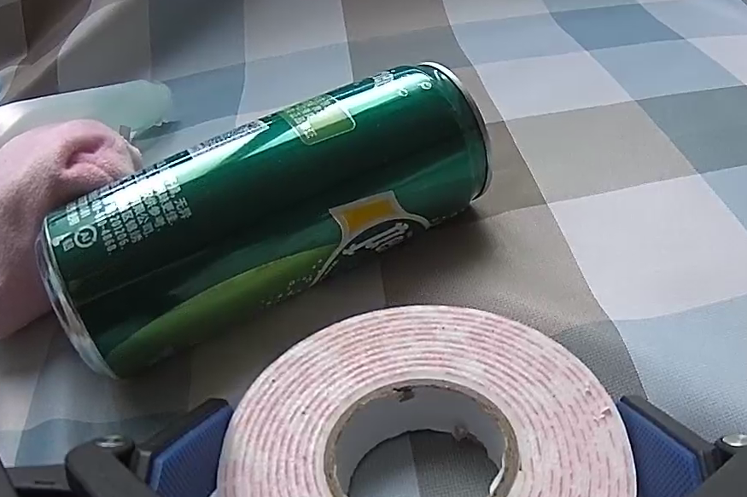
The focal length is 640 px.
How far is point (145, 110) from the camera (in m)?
0.303
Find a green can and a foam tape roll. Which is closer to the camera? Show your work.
Green can: pixel (213, 234), depth: about 16.8 cm
Foam tape roll: pixel (375, 377), depth: about 14.2 cm
Compare the depths: 14.2 < 16.8
Closer: foam tape roll
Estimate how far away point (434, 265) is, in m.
0.205
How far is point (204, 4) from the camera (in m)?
0.366
